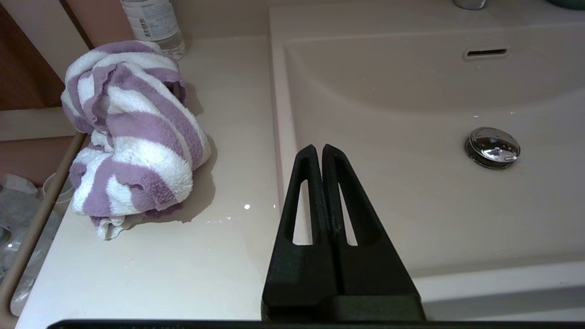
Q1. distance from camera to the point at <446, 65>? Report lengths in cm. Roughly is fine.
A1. 43 cm

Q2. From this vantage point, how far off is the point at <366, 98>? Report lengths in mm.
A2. 445 mm

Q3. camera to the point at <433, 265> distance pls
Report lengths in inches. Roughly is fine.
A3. 12 in

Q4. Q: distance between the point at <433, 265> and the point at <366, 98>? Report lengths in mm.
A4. 254 mm

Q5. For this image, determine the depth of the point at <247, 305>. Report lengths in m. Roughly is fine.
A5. 0.24 m

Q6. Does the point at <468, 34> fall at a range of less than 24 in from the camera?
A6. yes

